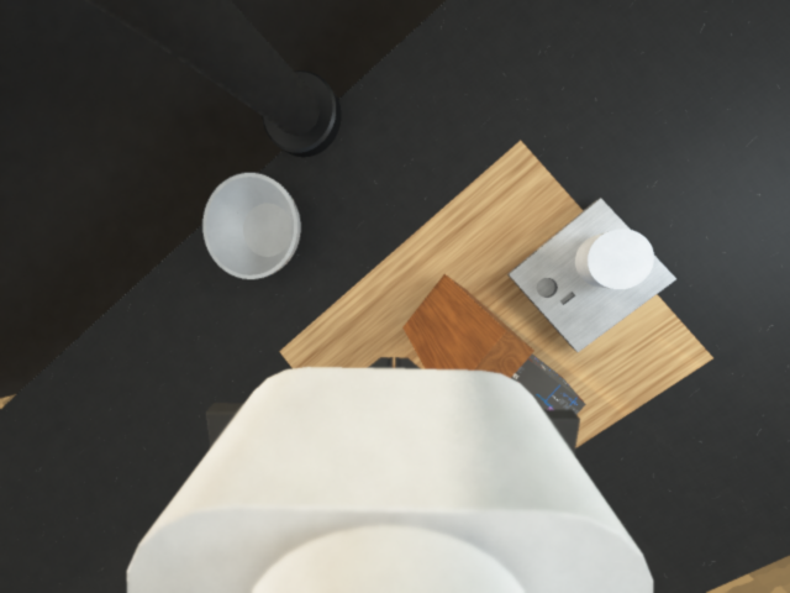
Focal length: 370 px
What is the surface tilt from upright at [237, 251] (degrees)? 40
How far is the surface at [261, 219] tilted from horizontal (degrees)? 0
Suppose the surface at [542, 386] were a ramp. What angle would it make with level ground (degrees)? 0
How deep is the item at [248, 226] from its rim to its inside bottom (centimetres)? 3.7
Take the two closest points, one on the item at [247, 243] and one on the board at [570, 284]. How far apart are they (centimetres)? 22.9
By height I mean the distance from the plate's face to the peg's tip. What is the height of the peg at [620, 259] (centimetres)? 4.1
